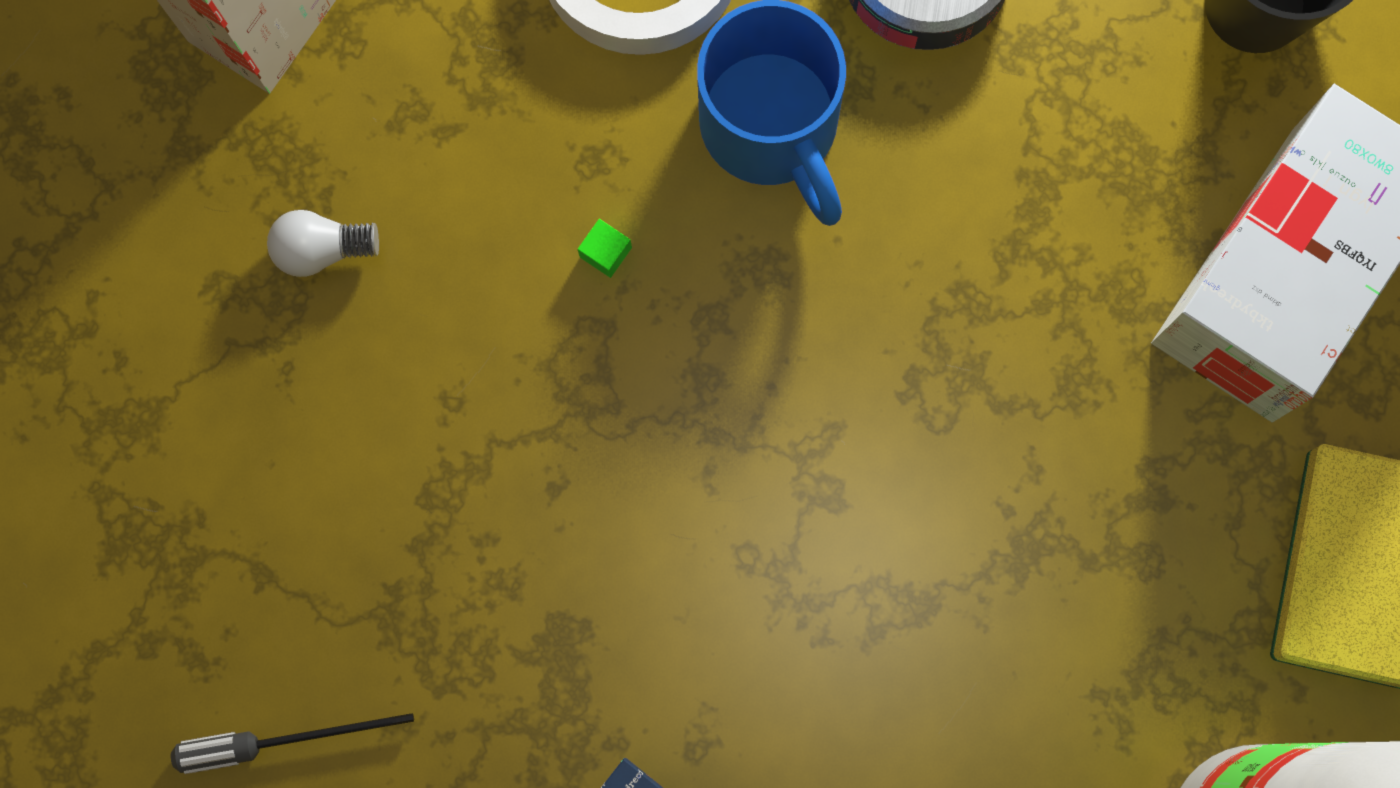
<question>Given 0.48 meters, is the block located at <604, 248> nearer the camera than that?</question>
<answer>Nope.</answer>
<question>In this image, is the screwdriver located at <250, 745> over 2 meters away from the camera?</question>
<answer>Nope.</answer>
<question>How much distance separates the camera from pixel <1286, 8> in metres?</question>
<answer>About 1.086 meters.</answer>
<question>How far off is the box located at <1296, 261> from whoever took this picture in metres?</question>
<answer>About 0.991 meters.</answer>
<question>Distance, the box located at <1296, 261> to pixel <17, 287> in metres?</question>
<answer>About 0.615 meters.</answer>
